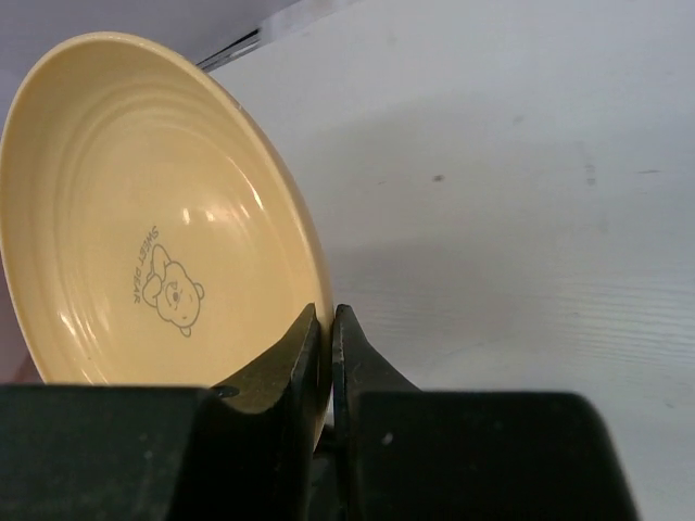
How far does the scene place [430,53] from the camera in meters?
0.383

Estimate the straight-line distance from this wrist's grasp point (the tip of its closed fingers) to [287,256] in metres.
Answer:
0.027

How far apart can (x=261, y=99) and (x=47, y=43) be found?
40.7 cm

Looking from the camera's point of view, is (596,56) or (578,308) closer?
(578,308)

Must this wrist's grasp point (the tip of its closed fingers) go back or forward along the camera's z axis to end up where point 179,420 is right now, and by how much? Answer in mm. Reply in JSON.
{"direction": "back", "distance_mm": 118}

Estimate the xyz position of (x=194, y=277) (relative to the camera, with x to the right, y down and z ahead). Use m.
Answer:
(-0.066, 0.004, 0.184)

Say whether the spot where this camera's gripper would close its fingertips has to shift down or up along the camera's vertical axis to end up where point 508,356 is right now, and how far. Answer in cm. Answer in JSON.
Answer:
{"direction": "down", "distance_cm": 4.5}

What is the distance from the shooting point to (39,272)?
22.4 cm

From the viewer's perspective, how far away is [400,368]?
13.39 inches

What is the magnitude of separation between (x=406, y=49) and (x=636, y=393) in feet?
1.116

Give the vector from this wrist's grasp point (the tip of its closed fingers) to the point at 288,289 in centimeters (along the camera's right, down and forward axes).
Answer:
(-1.6, -0.8, 0.9)

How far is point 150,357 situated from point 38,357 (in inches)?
2.87

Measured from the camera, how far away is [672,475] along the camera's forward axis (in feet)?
0.750

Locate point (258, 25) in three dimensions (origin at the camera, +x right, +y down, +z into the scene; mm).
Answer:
(-122, -331, 577)

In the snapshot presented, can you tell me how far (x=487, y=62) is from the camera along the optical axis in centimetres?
34.7

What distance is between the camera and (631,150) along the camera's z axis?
27.1 cm

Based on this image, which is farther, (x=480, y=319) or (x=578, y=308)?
(x=480, y=319)

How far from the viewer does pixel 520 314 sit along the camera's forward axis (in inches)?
11.52

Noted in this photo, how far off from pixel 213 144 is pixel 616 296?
24.8 cm

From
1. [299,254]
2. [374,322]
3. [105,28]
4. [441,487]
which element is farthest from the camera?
[105,28]

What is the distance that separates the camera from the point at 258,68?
54.3 cm

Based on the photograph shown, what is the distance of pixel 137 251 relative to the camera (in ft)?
0.656

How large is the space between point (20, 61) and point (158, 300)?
2.536 feet

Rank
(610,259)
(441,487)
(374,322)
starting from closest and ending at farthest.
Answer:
(441,487), (610,259), (374,322)

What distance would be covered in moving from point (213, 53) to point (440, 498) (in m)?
0.742

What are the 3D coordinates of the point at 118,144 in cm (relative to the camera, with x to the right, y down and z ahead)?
(-10.3, -5.5, 18.9)

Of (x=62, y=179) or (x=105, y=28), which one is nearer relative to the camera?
(x=62, y=179)
